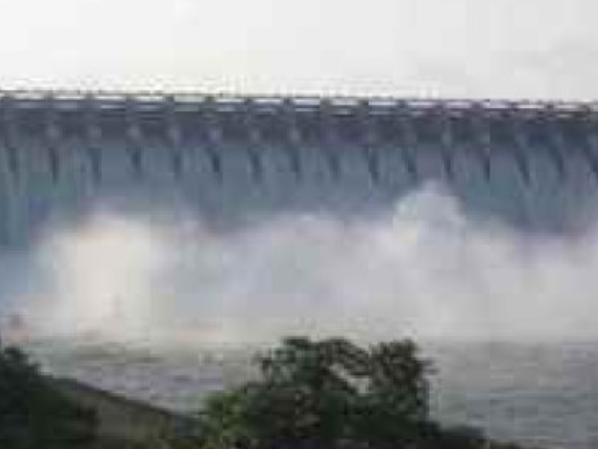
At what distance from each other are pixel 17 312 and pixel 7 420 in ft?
135

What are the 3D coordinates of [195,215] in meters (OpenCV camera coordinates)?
(-3.68, -0.32, 79.24)

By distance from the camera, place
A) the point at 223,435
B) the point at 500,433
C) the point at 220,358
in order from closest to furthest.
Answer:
the point at 223,435 → the point at 500,433 → the point at 220,358

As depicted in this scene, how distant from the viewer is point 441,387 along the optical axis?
60.5 m

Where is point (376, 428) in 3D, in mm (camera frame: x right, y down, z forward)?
(907, 2402, 26123)

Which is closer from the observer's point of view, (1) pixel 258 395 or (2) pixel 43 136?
(1) pixel 258 395

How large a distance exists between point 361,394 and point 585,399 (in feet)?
106

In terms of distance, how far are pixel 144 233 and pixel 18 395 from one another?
4285 centimetres

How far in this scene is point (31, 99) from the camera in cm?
7964

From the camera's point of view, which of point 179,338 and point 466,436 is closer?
point 466,436

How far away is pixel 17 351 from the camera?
3968 cm

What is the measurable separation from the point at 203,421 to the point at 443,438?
3.44 m

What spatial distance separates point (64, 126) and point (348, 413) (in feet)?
178

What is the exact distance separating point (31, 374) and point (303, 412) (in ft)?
41.2

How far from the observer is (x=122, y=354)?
228 ft

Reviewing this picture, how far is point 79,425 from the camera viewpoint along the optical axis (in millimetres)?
35252

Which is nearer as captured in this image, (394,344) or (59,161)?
(394,344)

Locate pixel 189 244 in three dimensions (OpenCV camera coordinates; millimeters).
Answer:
(-3912, 730, 79176)

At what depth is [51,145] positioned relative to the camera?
78.0m

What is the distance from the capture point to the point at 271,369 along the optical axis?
26.7 metres

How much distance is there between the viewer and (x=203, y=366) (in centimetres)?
6521

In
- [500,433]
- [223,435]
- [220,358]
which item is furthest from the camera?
[220,358]

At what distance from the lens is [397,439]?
26197mm
